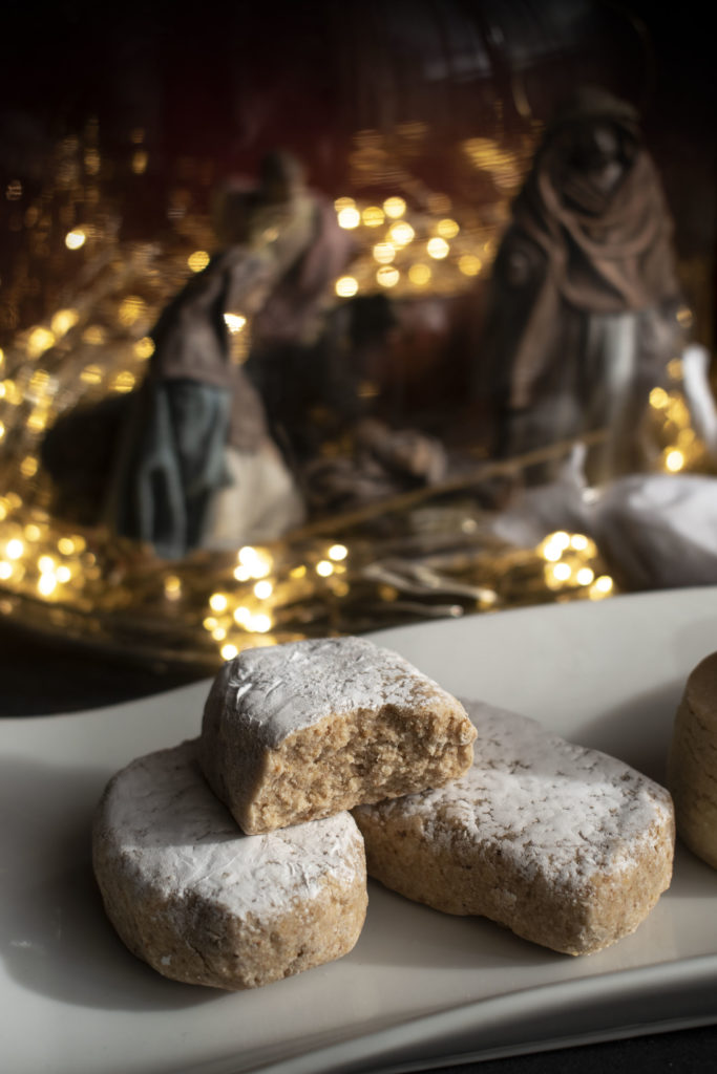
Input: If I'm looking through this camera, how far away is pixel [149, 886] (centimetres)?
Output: 46.6 centimetres
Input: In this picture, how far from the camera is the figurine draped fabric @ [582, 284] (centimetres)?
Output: 69.7 centimetres
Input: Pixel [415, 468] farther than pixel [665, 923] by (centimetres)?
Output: 20.3 centimetres
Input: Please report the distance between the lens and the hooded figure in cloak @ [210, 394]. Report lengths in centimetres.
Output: 67.3 centimetres
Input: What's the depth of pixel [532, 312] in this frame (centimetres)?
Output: 69.2 centimetres
